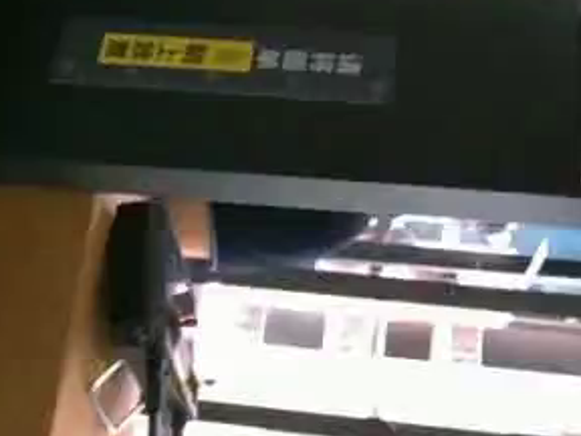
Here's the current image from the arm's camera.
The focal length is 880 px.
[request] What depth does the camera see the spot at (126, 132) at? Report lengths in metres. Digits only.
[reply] 0.499
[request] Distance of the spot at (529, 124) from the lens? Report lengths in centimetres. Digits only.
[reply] 48.2
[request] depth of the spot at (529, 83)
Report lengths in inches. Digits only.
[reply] 19.4
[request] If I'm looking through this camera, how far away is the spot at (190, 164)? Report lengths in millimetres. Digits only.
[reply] 488
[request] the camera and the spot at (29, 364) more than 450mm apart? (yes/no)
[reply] yes
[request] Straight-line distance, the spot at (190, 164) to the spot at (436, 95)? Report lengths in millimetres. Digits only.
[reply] 141
